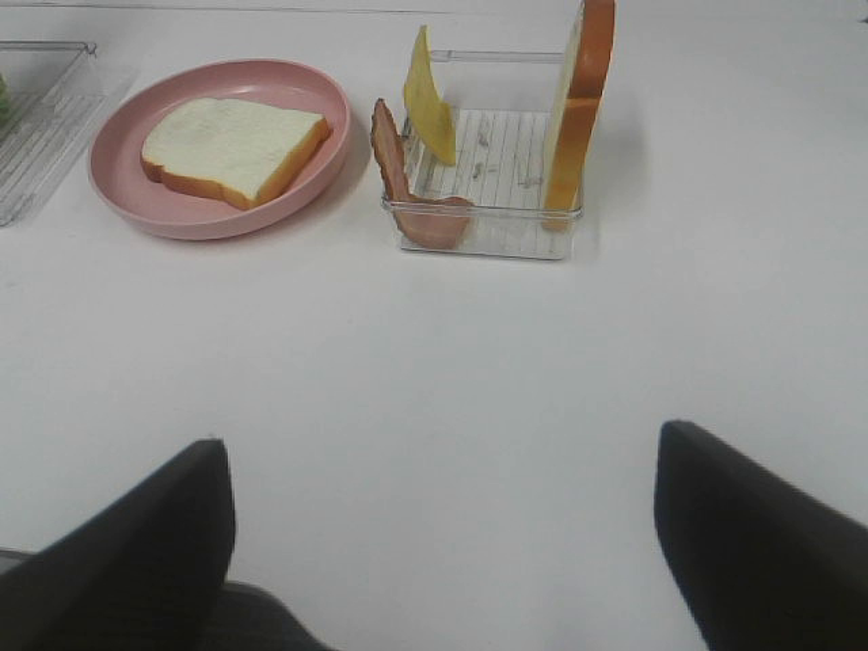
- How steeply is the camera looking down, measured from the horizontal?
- approx. 53°
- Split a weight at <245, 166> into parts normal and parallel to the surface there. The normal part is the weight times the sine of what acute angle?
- approx. 87°
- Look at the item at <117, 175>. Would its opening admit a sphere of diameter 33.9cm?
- no
